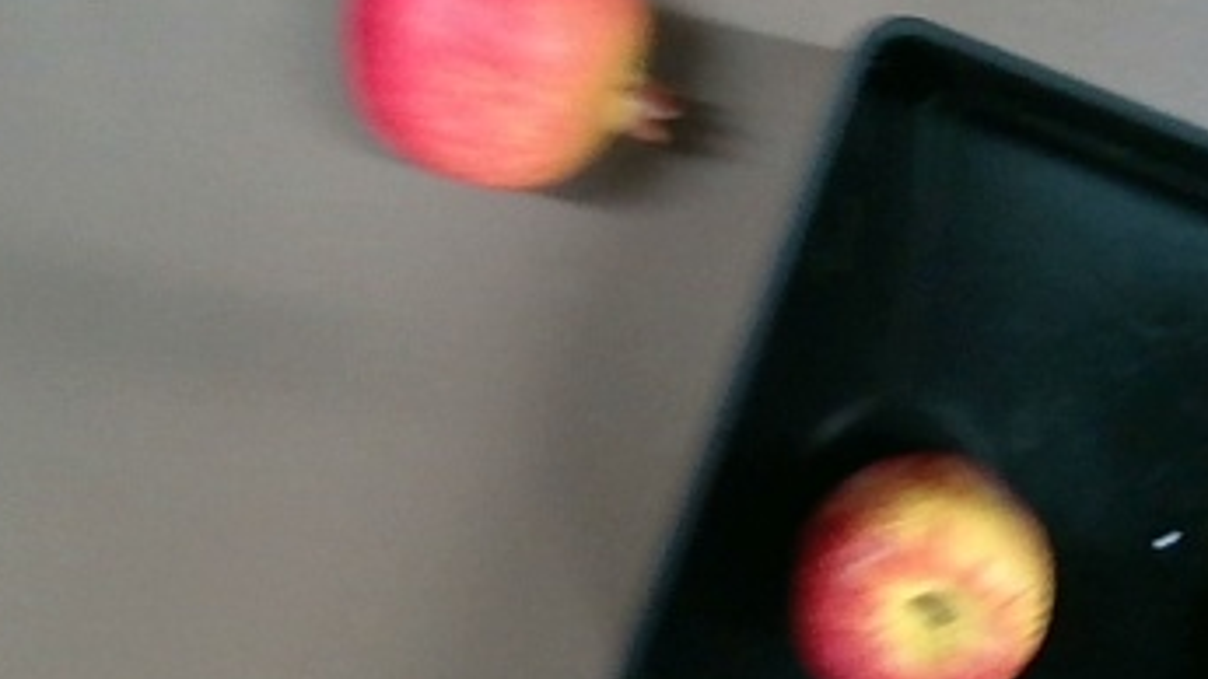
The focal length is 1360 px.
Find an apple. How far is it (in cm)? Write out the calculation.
Pixel: (922, 558)
Endpoints: (793, 586), (1052, 586)
Apparent size = 1052 - 793 = 259 px
Real size ≈ 7.3 cm
Depth = focal length × real size / apparent size = 1360 × 7.3 / 259 = 38.3 cm
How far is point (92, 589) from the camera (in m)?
0.45
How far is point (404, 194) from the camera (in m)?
0.41
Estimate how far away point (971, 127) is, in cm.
40.5
